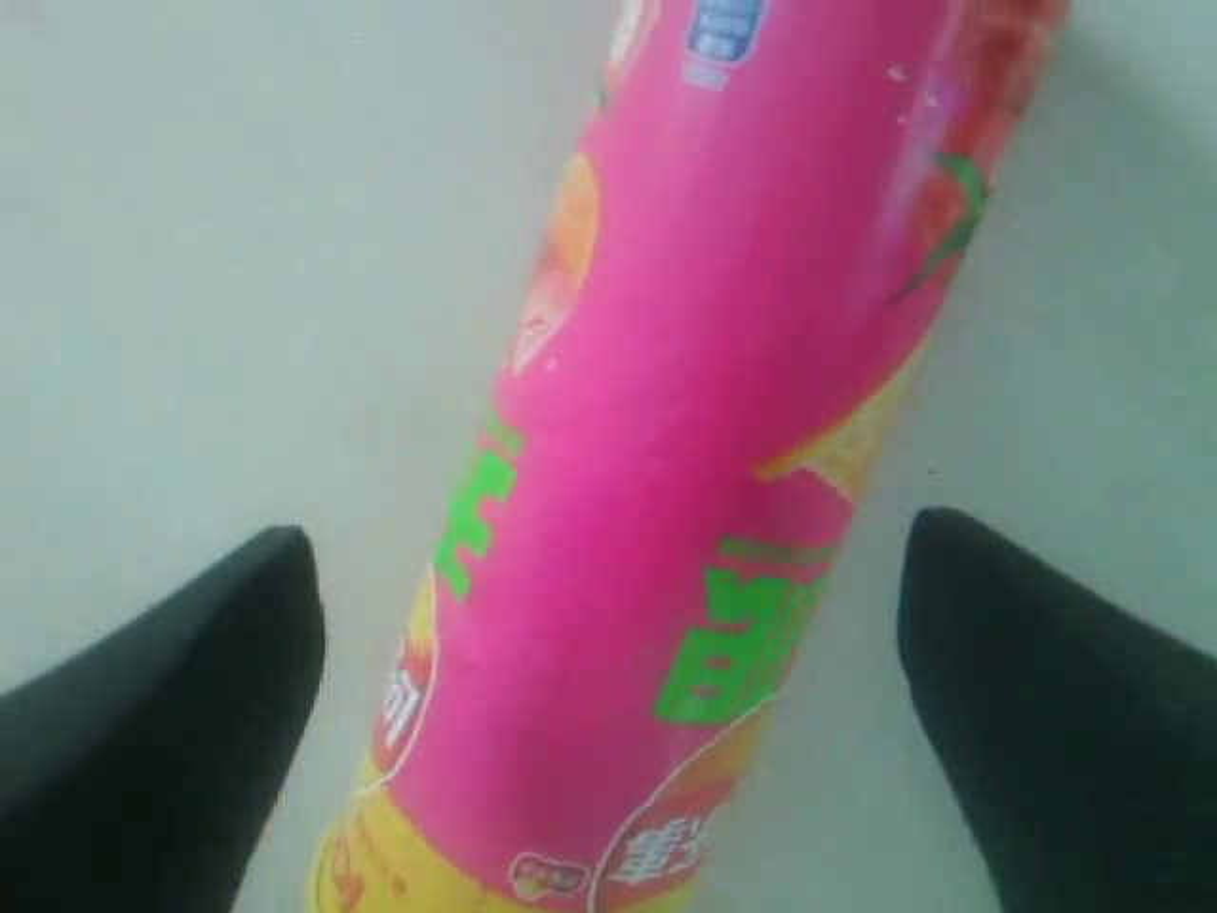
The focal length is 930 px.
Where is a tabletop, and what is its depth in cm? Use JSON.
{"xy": [210, 248], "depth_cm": 19.5}
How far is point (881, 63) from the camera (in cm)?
10.9
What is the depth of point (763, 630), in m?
0.126
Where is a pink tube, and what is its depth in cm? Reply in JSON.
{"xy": [725, 379], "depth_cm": 11.5}
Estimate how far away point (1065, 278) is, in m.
0.171
